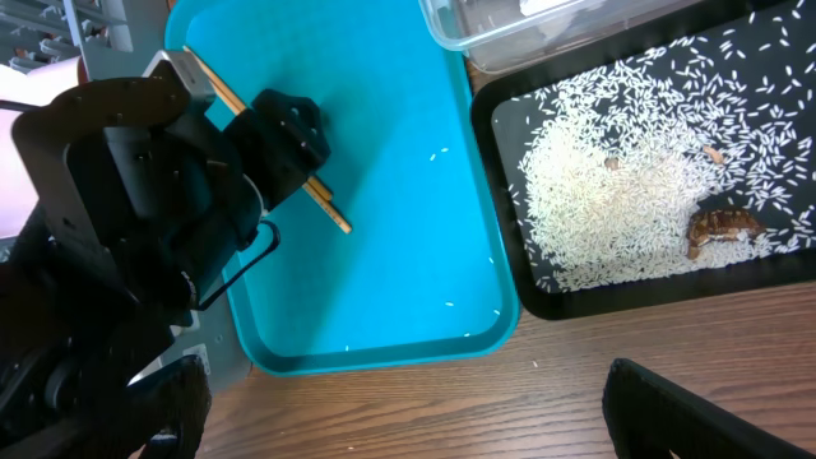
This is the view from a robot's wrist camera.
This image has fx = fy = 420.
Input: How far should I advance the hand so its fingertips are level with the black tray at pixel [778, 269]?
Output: Around 17.2 centimetres to go.
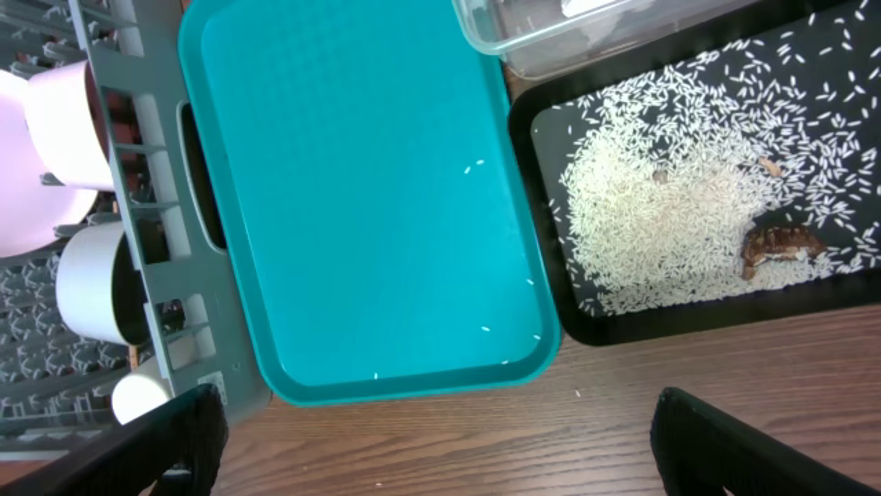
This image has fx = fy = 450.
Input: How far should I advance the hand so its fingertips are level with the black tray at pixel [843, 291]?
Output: Around 17.2 centimetres to go.
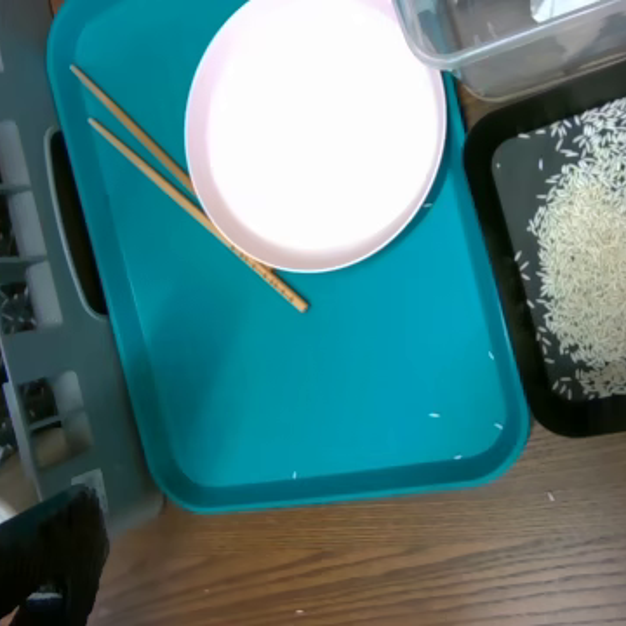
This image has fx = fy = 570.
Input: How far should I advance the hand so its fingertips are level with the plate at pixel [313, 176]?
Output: Around 31.4 centimetres to go.
